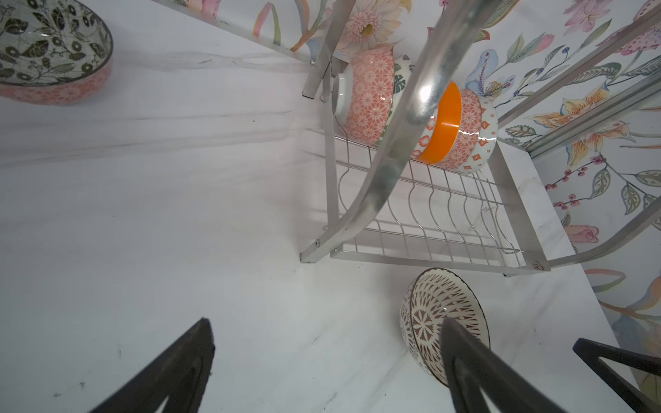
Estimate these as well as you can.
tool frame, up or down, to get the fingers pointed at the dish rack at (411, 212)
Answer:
down
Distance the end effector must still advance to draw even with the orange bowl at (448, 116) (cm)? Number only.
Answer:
25.8
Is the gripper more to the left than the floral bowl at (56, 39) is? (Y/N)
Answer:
N
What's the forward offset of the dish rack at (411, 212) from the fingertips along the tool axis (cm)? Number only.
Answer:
27.2
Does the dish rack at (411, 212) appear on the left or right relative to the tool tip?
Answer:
right
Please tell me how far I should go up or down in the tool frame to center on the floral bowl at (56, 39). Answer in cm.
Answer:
up 12.0
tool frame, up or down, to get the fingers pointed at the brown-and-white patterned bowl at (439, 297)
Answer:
down
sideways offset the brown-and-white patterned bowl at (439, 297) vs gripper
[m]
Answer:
right 0.151
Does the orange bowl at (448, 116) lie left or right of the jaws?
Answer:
right
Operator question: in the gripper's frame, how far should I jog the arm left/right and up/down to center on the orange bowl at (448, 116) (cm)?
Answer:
right 16.5 and up 4.3
